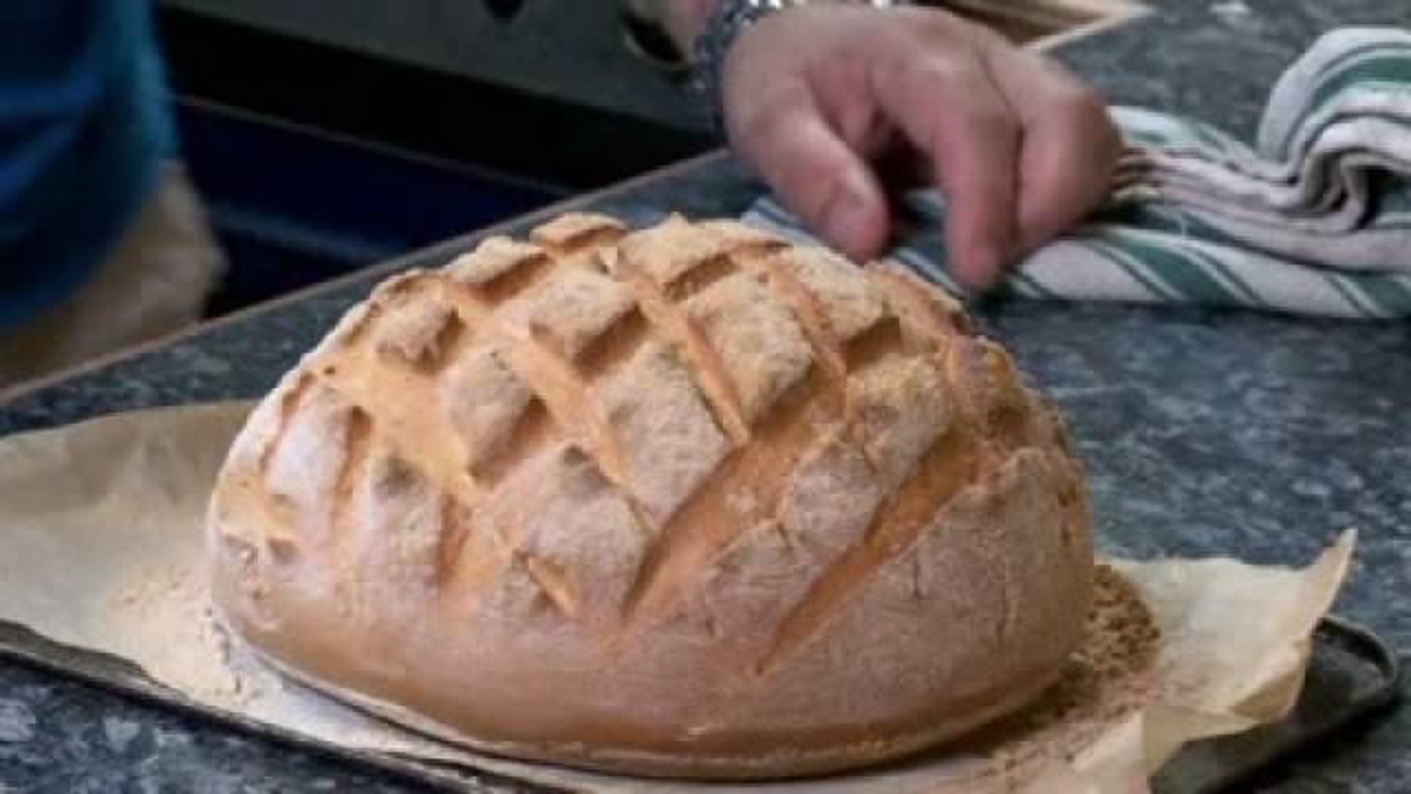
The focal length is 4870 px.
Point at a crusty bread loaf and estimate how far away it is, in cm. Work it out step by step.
Pixel: (660, 506)
Edges: (217, 492), (1083, 526)
Apparent size = √((1083 − 217)² + (526 − 492)²) = 867 px
Physical size ≈ 25.0 cm
Depth = focal length × physical size ÷ apparent size = 4870 × 25.0 ÷ 867 = 140.4 cm
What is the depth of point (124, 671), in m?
1.448
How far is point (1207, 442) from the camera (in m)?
1.652
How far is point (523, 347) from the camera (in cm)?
142.5
